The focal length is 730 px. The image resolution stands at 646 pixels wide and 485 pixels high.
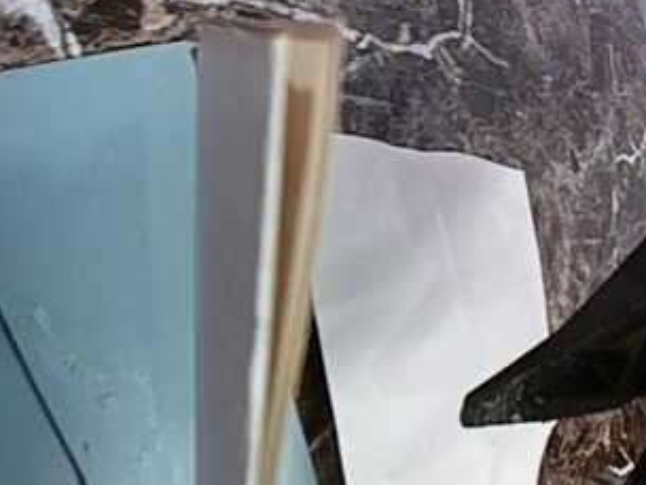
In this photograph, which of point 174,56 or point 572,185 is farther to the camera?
point 572,185

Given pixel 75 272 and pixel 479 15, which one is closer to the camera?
pixel 75 272

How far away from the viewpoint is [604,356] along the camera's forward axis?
0.222 m

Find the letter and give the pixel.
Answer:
(253, 367)

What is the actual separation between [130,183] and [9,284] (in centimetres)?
4.8

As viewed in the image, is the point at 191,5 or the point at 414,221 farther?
the point at 414,221

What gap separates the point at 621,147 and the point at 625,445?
8.75 inches

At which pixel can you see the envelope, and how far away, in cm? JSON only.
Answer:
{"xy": [9, 388], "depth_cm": 16.7}

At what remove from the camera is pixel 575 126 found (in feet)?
1.511

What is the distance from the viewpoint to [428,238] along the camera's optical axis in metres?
0.310

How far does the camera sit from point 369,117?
290mm

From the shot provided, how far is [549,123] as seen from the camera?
1.402 feet

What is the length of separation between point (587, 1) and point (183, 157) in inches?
16.72

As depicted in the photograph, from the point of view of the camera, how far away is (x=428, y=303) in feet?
0.998

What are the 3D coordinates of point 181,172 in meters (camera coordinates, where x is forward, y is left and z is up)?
(0.215, 0.042, 0.021)

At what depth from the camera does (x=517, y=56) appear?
1.328 feet

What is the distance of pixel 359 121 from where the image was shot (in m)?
0.285

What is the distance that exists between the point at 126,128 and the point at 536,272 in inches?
10.11

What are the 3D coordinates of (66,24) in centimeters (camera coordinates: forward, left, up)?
(19.1, 7.1, 6.3)
